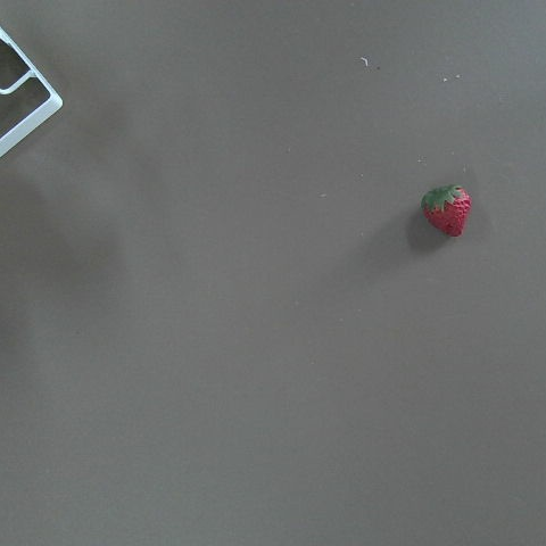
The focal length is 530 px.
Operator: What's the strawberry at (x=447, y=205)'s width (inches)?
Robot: 1.3
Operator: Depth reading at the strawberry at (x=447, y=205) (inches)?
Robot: 14.0
